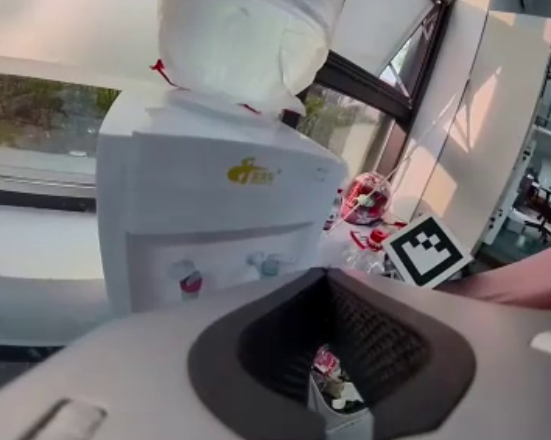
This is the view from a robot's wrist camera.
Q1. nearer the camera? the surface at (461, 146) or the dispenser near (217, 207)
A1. Pretty sure it's the dispenser near (217, 207).

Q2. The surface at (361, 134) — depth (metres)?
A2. Approximately 1.417 metres.

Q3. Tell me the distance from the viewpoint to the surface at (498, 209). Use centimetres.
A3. Around 96.9 centimetres.

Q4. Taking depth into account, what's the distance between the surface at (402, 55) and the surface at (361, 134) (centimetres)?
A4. Approximately 61.2 centimetres.

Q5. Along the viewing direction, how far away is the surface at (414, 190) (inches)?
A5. 51.1 inches.

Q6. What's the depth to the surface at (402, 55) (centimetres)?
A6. I'd estimate 110.9 centimetres.

